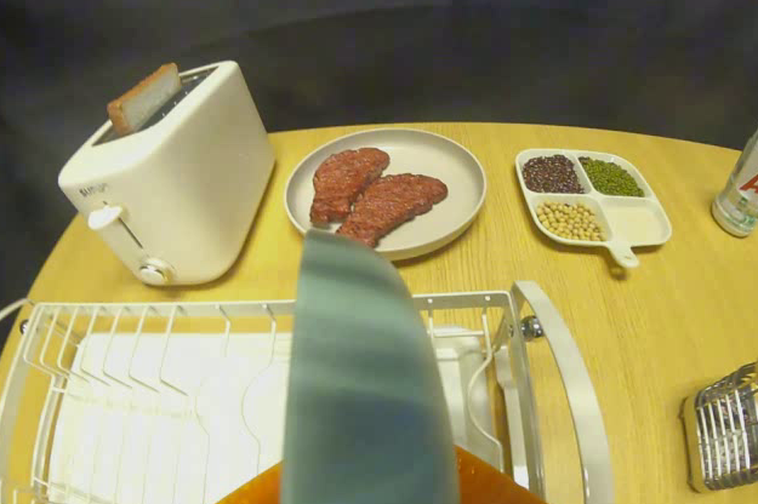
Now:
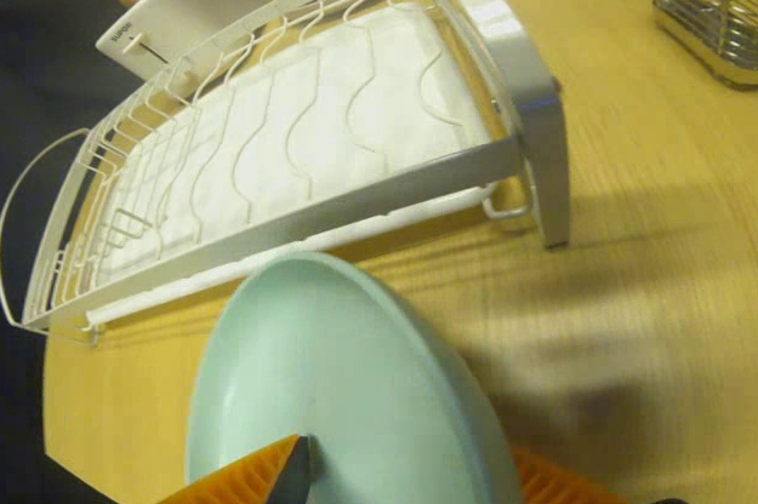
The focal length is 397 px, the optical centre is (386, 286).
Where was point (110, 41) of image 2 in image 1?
[79, 193]
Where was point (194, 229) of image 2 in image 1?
out of view
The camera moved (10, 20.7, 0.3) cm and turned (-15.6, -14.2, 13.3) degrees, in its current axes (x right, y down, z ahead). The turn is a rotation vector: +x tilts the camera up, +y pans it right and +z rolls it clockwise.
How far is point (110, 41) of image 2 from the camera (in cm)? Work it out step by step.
Match in image 1: (79, 193)
Lens distortion: too large to triangulate
Depth by eye ≈ 27.1 cm
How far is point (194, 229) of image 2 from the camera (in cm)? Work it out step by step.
Match in image 1: out of view, so can't triangulate
Depth by eye ≈ 27.5 cm
